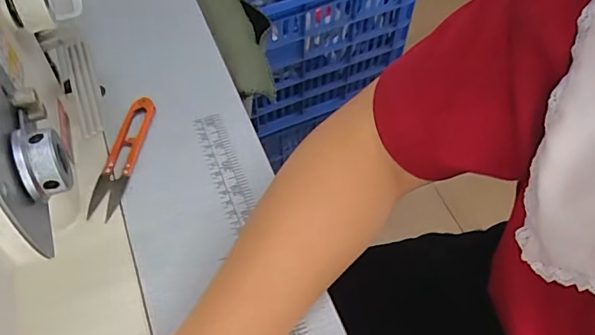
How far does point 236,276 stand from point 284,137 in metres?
0.756

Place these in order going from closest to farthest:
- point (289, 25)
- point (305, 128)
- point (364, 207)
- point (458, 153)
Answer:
point (458, 153) → point (364, 207) → point (289, 25) → point (305, 128)

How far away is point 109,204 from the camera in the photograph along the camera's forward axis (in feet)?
1.325

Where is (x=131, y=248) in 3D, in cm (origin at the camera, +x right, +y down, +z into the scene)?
(-12.8, 6.2, 38.5)

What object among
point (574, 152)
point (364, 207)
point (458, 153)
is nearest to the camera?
point (574, 152)

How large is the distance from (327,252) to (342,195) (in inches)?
1.59

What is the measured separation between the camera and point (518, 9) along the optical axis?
0.268 m

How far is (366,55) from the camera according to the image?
39.01 inches

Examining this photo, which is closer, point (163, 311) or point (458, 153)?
point (458, 153)

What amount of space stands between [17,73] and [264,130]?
0.703m

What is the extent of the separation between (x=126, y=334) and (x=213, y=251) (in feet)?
0.273

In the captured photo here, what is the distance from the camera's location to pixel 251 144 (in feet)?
1.434

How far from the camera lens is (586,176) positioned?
0.813ft

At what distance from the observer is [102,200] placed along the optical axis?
1.333 ft

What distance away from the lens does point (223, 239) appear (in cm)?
39.1

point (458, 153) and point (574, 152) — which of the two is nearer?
point (574, 152)

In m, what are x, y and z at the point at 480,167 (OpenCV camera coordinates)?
(0.116, 0.000, 0.318)

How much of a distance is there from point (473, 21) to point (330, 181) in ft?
0.441

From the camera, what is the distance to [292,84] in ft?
3.129

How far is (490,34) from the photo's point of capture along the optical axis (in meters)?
0.286

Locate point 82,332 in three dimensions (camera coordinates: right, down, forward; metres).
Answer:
(-0.148, 0.114, 0.346)

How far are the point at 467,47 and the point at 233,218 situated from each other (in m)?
0.214

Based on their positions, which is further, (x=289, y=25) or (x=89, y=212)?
(x=289, y=25)
